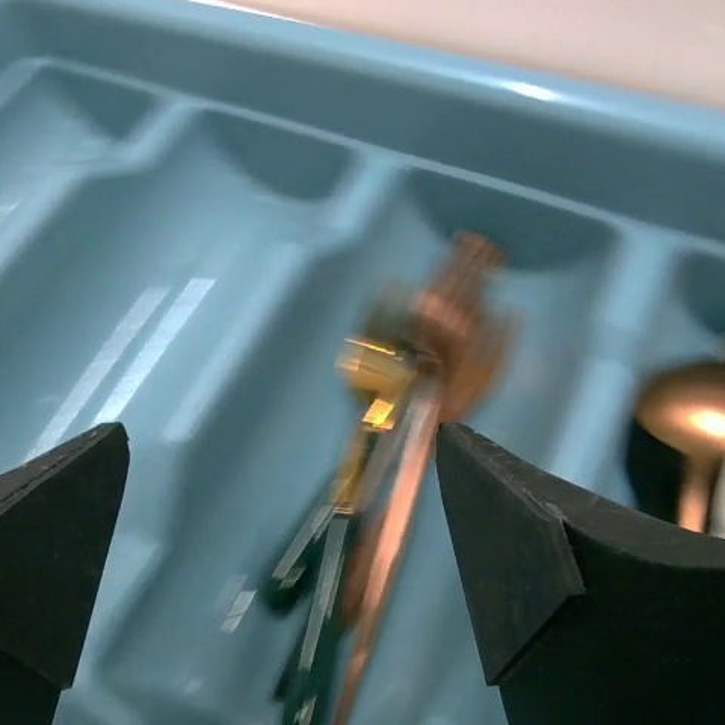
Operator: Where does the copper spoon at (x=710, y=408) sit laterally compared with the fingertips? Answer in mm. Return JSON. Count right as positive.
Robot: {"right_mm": 154}
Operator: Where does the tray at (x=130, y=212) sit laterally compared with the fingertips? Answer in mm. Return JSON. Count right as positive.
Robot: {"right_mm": -78}
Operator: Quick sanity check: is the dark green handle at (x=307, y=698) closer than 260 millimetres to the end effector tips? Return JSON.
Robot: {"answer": true}
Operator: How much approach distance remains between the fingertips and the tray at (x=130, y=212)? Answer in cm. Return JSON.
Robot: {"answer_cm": 16.6}
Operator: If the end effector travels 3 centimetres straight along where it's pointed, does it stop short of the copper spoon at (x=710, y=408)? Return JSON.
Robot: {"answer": true}
